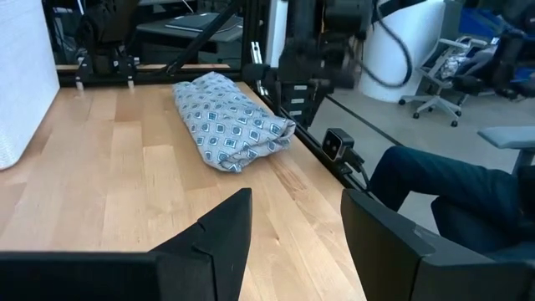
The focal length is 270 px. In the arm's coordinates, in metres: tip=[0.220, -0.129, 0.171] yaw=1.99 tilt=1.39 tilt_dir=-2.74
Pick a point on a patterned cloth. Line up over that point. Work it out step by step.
Patterned cloth: at (230, 119)
Spot straight below the gripper: below the image
Gap right in the image ≈ -0.066 m
Gap up in the image ≈ 0.341 m
Image right, in the arm's axes = (cos(yaw), sin(yaw)) = (cos(1.99), sin(1.99)) = (-0.407, 0.913)
Image up, in the arm's axes = (-sin(yaw), cos(yaw)) = (-0.913, -0.407)
Move = gap right * image right + gap up * image up = -0.066 * (-0.407, 0.913) + 0.341 * (-0.913, -0.407) = (-0.284, -0.199) m
New position = tip + move = (0.220, -0.129) + (-0.284, -0.199) = (-0.064, -0.328) m
Length of the move = sqrt((-0.284)^2 + (-0.199)^2) = 0.347 m
Already lined up (within 0.02 m)? 0.347 >= 0.02, so no
